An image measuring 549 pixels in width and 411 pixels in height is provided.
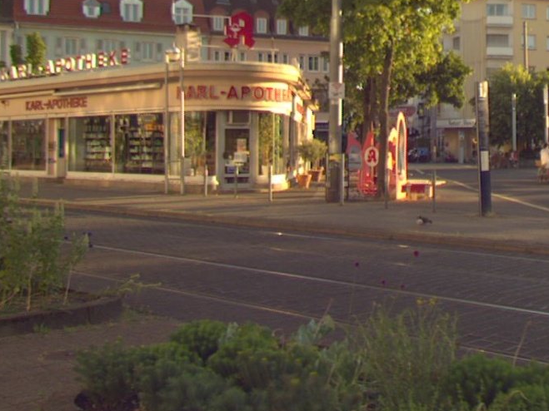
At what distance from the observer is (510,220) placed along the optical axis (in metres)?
17.0

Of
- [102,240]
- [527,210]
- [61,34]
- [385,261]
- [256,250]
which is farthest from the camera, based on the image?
[61,34]

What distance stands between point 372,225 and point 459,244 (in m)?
4.36

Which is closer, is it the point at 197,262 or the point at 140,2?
the point at 197,262

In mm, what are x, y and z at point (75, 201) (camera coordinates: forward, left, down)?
(26187, 5857, -172)

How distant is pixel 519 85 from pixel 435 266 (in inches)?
1970

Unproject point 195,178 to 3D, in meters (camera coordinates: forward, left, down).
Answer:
(27.85, 2.50, -0.89)

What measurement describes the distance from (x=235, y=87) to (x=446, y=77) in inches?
791

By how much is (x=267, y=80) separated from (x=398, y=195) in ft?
21.9

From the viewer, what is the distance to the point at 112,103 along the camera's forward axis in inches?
1188

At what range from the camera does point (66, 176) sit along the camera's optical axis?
108 ft

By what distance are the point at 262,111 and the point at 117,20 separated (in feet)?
155

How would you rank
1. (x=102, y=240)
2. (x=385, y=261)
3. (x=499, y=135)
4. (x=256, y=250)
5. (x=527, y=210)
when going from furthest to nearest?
1. (x=499, y=135)
2. (x=527, y=210)
3. (x=102, y=240)
4. (x=256, y=250)
5. (x=385, y=261)

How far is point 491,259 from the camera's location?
36.5ft

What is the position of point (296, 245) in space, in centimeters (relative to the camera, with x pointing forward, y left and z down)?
(1311, -37, 60)

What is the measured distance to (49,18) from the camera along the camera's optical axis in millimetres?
69175

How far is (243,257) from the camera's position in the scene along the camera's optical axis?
11.7m

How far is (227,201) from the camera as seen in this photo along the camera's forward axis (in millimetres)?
23848

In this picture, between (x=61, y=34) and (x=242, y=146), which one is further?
(x=61, y=34)

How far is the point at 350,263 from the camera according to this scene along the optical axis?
11.1m

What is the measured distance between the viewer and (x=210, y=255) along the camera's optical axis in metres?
11.9

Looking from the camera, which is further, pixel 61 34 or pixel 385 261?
pixel 61 34

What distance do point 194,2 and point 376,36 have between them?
56370mm
